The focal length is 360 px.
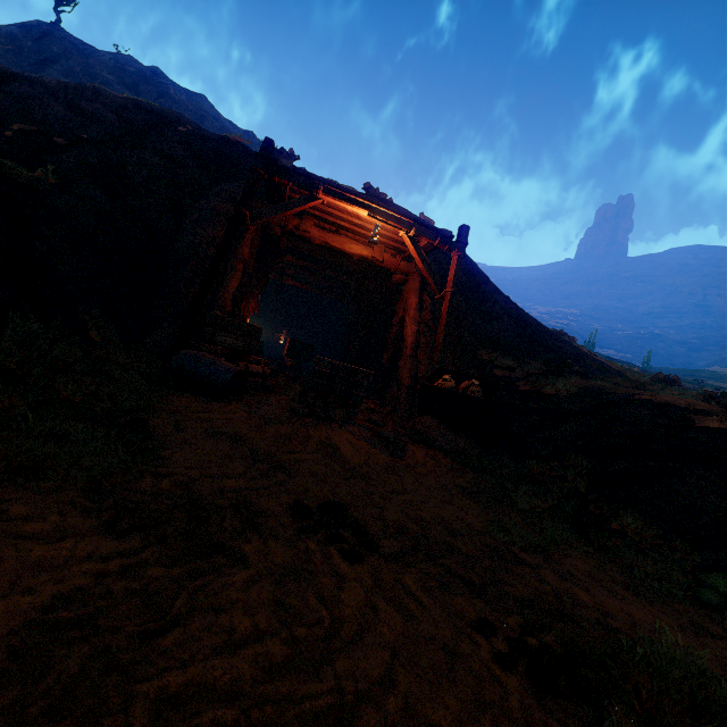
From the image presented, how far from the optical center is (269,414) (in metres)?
5.72

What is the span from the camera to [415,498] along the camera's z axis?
163 inches

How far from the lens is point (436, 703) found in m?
1.49

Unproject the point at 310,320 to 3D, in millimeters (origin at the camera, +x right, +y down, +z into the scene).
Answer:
(-3487, -2812, 24000)

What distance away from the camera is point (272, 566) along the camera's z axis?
2.12 meters

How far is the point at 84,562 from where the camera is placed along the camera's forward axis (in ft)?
5.62

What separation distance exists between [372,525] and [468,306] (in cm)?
988

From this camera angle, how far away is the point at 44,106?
10.3m

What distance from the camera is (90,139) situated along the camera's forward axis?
9570mm

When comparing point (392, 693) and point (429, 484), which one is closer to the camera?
point (392, 693)

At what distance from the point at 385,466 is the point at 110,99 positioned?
14.6 m

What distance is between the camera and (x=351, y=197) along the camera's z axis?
7820 millimetres

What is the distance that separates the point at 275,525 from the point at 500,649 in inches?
61.1

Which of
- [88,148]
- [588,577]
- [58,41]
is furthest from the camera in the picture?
[58,41]

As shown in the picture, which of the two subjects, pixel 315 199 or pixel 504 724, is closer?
pixel 504 724

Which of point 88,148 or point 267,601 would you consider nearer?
point 267,601

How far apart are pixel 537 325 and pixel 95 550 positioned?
13537 millimetres

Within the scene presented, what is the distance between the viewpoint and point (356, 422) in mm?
6824

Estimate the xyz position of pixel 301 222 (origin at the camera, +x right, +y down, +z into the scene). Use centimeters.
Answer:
(-165, -377, 968)

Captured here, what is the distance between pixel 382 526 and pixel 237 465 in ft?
4.99

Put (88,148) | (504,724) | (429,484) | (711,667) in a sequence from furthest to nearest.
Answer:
(88,148), (429,484), (711,667), (504,724)

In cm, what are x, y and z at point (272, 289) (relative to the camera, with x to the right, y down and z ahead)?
(-526, -428, 2089)

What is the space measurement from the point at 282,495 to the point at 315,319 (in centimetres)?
2126
